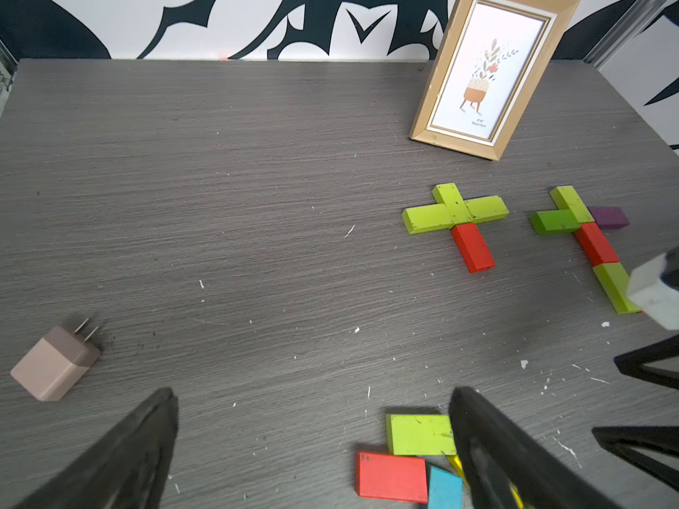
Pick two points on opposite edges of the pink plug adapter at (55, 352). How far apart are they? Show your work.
True span ~ 4.7 cm
Edge pixels: (40, 338), (81, 376)
Apparent span = sqrt((81 - 40)**2 + (376 - 338)**2) = 56 px
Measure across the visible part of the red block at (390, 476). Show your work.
True span ~ 6.2 cm
Edge pixels: (356, 473), (426, 481)
Apparent span = sqrt((426 - 356)**2 + (481 - 473)**2) = 70 px
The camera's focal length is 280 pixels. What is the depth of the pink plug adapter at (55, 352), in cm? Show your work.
Distance from the camera = focal length * true span / apparent span = 280 * 4.7 / 56 = 23.5 cm
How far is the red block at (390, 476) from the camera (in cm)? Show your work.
Distance from the camera = focal length * true span / apparent span = 280 * 6.2 / 70 = 24.8 cm
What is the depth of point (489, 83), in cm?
39.2
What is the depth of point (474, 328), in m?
0.327
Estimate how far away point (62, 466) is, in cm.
23.4
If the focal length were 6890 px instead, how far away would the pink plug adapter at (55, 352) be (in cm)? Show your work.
Distance from the camera = focal length * true span / apparent span = 6890 * 4.7 / 56 = 578.3 cm
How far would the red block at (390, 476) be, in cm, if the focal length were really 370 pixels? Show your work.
Distance from the camera = focal length * true span / apparent span = 370 * 6.2 / 70 = 32.8 cm
